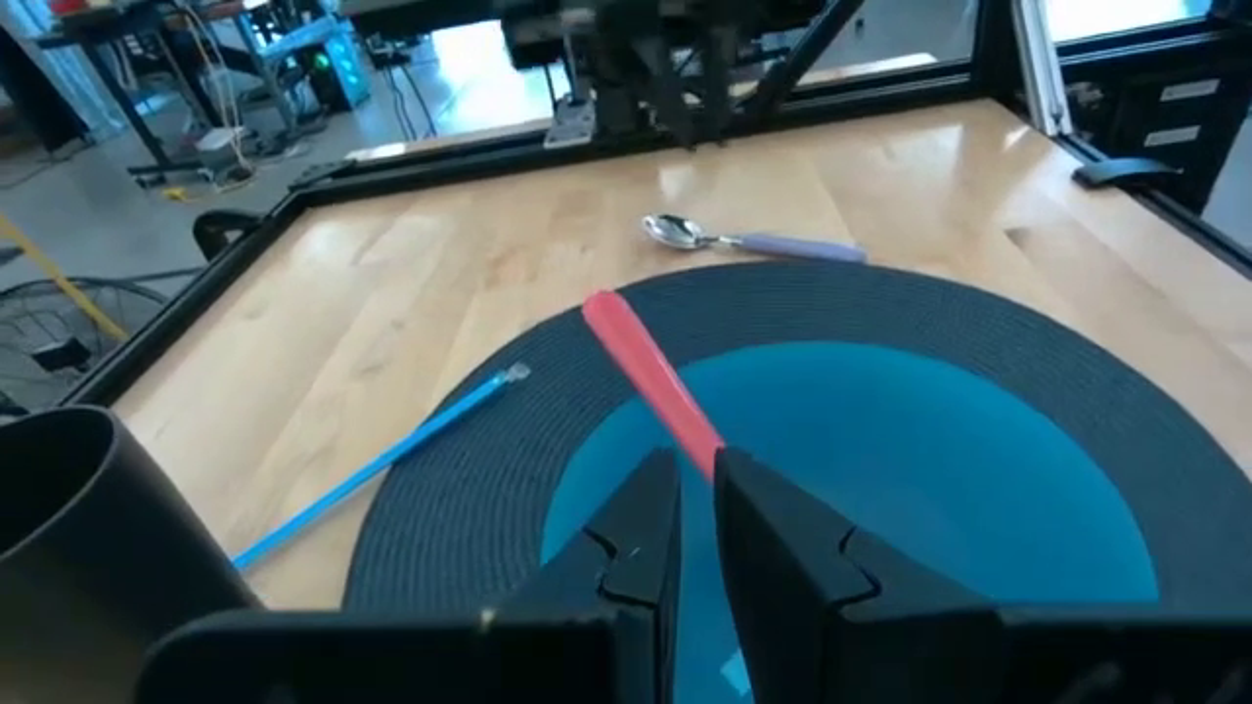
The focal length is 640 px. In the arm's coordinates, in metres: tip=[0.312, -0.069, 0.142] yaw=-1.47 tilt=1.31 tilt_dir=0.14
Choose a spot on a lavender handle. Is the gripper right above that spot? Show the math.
Lavender handle: at (754, 239)
Where the gripper would land: below the image
Error right in the image ≈ 0.059 m
Error up in the image ≈ 0.340 m
Image right, in the arm's axes = (cos(yaw), sin(yaw)) = (cos(-1.47), sin(-1.47)) = (0.101, -0.995)
Image up, in the arm's axes = (-sin(yaw), cos(yaw)) = (0.995, 0.101)
Move = error right × image right + error up × image up = 0.059 × (0.101, -0.995) + 0.340 × (0.995, 0.101) = (0.344, -0.024) m
Target = tip + move = (0.312, -0.069) + (0.344, -0.024) = (0.656, -0.093) m
Distance to move = √(0.344² + (-0.024)²) = 0.345 m
Lined up (within 0.02 m)? 0.345 ≥ 0.02, so no
